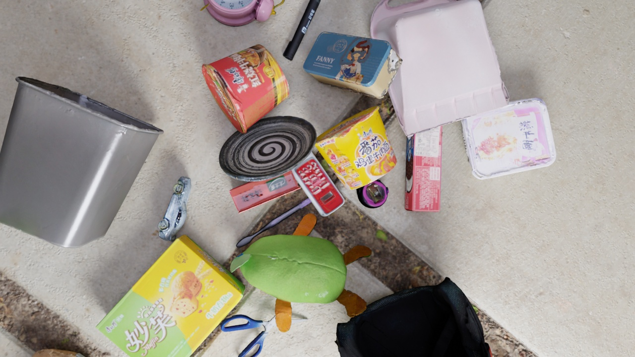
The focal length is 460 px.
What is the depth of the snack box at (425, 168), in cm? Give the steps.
Edges: (425, 130), (422, 211)
Actual size ≈ 15.6 cm
Apparent size = sqrt((425 - 422)^2 + (211 - 130)^2) = 81 px
Distance = focal length * actual size / apparent size = 460 * 15.6 / 81 = 88.6 cm
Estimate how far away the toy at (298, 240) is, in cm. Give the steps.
Edges: (284, 235), (350, 316)
Actual size ≈ 19.0 cm
Apparent size = sqrt((350 - 284)^2 + (316 - 235)^2) = 104 px
Distance = focal length * actual size / apparent size = 460 * 19.0 / 104 = 84.0 cm
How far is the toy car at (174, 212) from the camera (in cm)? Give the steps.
Edges: (190, 178), (164, 240)
Actual size ≈ 12.1 cm
Apparent size = sqrt((190 - 164)^2 + (240 - 178)^2) = 67 px
Distance = focal length * actual size / apparent size = 460 * 12.1 / 67 = 83.1 cm
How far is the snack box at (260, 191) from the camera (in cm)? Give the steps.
Edges: (233, 202), (294, 177)
Actual size ≈ 11.6 cm
Apparent size = sqrt((294 - 233)^2 + (202 - 177)^2) = 66 px
Distance = focal length * actual size / apparent size = 460 * 11.6 / 66 = 80.8 cm
